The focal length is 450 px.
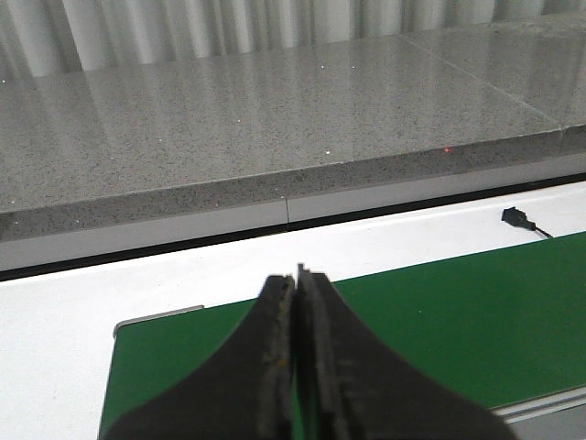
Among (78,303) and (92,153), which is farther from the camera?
(92,153)

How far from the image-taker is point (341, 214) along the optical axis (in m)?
0.624

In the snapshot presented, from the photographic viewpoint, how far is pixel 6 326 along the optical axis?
1.651 ft

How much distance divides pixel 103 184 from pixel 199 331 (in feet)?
0.903

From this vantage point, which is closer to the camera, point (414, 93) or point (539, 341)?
point (539, 341)

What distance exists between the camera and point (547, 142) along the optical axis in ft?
2.022

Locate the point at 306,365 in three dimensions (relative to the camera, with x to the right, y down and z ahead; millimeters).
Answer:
(3, 36, 97)

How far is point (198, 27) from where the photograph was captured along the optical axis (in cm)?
98.9

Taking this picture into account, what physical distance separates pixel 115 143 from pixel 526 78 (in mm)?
676

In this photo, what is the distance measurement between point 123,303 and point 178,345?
177mm

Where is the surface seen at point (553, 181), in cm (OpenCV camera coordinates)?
(37.7, -2.7, 65.7)

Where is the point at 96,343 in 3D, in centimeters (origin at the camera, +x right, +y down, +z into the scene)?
(-20.6, 15.0, 47.3)

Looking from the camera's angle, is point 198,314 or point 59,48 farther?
point 59,48

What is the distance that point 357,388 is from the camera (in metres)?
0.067

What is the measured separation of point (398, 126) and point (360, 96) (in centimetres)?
13.5

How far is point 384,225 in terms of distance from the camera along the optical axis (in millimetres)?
607

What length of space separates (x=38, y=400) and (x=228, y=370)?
445 mm

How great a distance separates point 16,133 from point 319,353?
0.811 m

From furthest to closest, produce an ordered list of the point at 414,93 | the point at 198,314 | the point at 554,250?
the point at 414,93 → the point at 554,250 → the point at 198,314

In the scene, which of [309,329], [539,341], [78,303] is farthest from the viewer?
[78,303]

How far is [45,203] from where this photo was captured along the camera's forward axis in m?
0.537

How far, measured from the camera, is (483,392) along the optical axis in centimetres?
31.7

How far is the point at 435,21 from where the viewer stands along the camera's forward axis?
3.433 feet
